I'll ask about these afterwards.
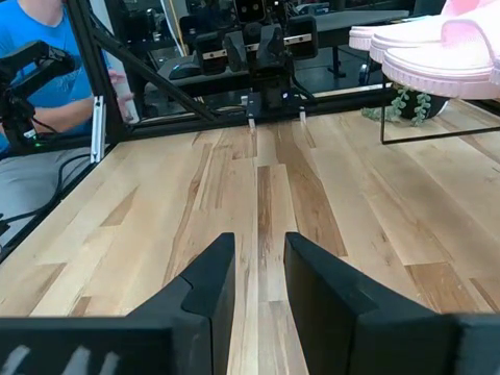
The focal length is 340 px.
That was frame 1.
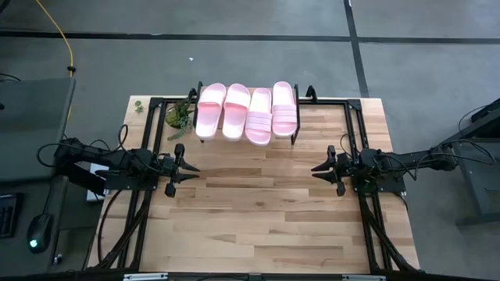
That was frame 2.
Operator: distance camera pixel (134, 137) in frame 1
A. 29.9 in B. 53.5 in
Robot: A.
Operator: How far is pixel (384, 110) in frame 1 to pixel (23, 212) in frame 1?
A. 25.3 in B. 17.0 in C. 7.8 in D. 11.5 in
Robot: A.
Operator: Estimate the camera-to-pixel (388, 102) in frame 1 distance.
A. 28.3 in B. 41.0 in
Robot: A.
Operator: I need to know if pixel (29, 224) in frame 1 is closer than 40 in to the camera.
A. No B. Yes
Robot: B.
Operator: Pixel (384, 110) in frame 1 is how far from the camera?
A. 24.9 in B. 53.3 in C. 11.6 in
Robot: A.
